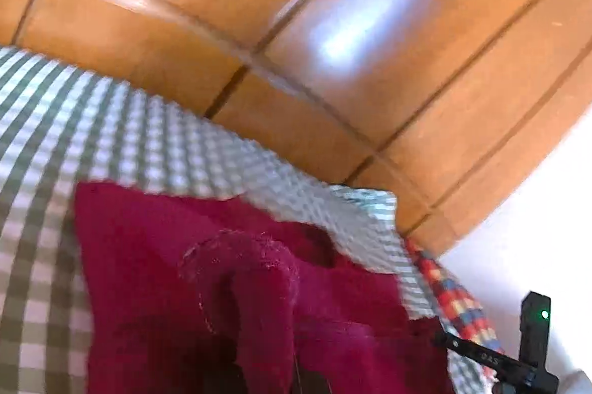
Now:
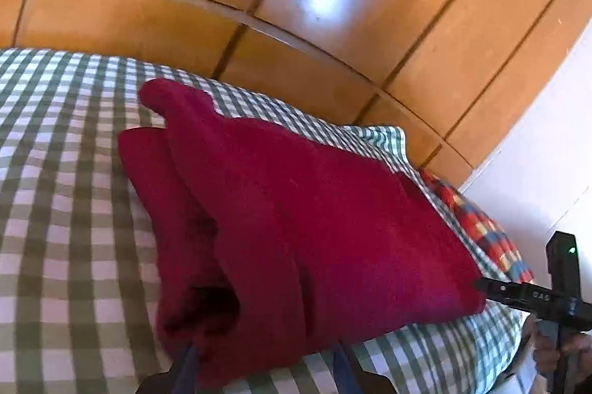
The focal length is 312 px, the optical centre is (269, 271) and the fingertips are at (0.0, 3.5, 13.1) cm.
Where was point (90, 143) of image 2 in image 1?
[48, 186]
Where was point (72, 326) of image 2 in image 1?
out of view
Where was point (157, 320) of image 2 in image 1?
out of view
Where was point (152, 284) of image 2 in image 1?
[79, 379]
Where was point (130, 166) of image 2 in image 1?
[80, 228]
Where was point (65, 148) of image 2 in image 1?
[21, 189]
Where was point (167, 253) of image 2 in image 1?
[99, 345]
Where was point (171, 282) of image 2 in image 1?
[98, 384]
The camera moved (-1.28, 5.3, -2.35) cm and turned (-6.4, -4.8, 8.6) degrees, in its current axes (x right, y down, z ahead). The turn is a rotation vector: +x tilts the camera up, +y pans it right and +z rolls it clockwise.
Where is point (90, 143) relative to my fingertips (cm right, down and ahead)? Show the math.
Same point in image 1: (48, 186)
Lens distortion: too large to triangulate
Depth ≈ 24.4 cm
Right of the camera ≈ -17.1 cm
Down from the camera ≈ -12.3 cm
From the fingertips = (right, down, depth) − fingertips = (-17.1, -12.3, 24.4) − (0.0, 3.5, 13.1) = (-17.1, -15.8, 11.3) cm
Between the fingers? no
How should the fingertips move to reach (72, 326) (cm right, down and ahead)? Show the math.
Same point in image 1: out of view, so can't triangulate
Depth ≈ 14.6 cm
Right of the camera ≈ -10.9 cm
Down from the camera ≈ 3.1 cm
From the fingertips = (right, down, depth) − fingertips = (-10.9, 3.1, 14.6) − (0.0, 3.5, 13.1) = (-10.9, -0.4, 1.5) cm
Between the fingers? no
